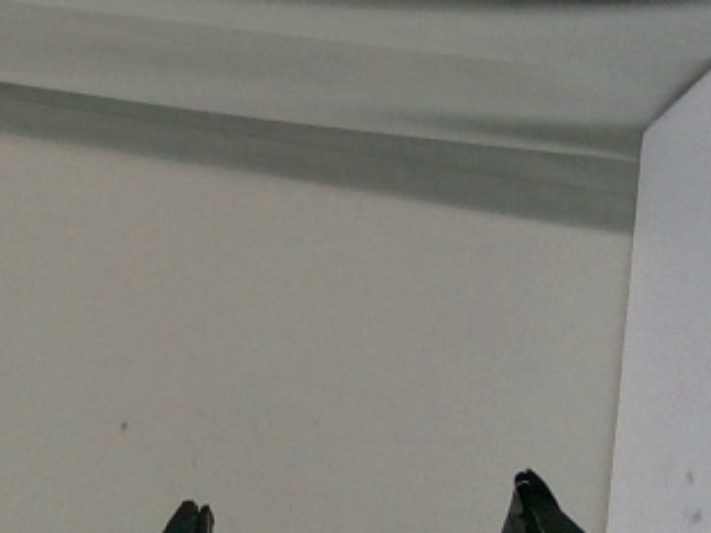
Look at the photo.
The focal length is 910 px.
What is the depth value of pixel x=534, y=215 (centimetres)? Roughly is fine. It's roughly 83 cm from the lens.
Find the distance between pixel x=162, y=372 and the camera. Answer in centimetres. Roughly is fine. About 79 cm.
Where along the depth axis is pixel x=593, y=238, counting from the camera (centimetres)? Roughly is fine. I'd estimate 83 cm.
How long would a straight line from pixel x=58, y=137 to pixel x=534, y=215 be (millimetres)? I'd say 440 mm.
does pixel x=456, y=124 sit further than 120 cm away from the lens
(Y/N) N.
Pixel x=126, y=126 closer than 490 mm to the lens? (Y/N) N.
